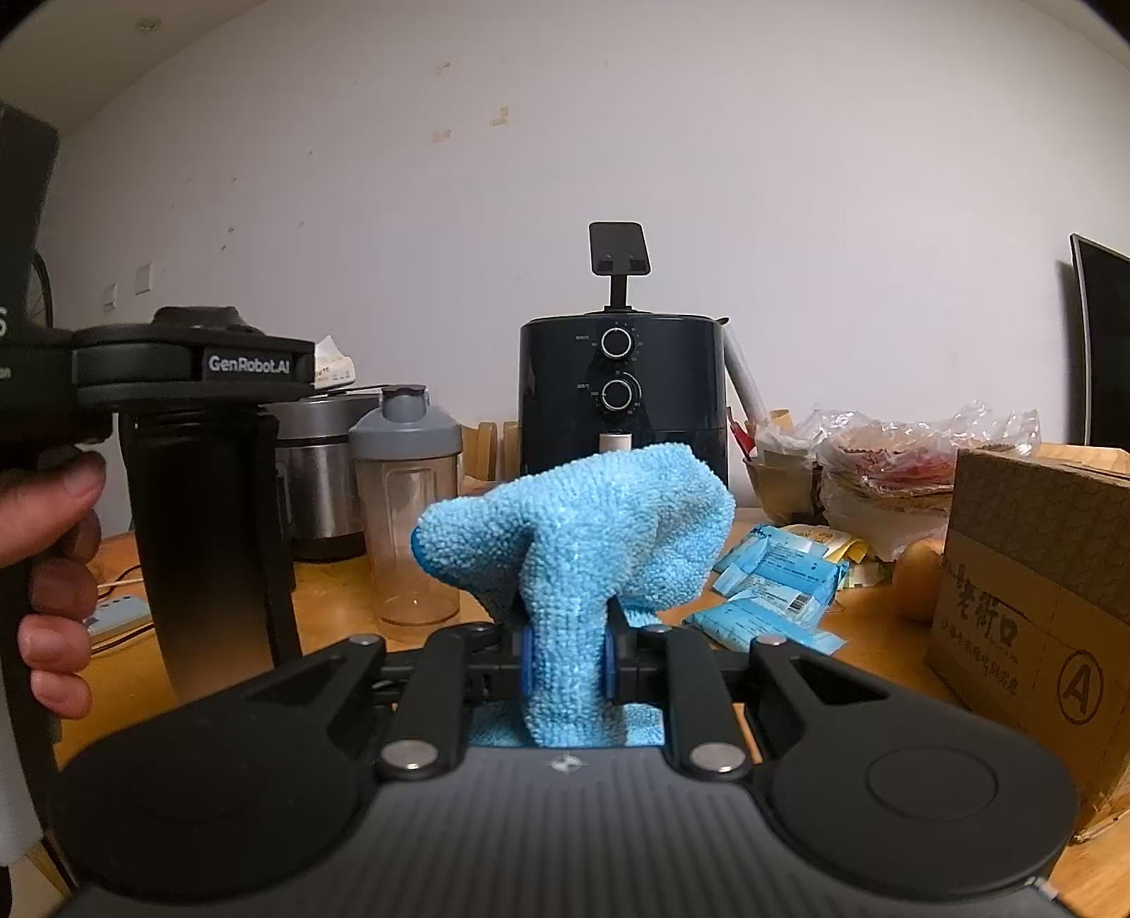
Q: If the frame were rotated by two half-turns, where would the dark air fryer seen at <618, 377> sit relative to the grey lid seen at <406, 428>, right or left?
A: right
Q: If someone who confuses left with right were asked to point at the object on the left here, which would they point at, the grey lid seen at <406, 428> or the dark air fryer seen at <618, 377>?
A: the dark air fryer
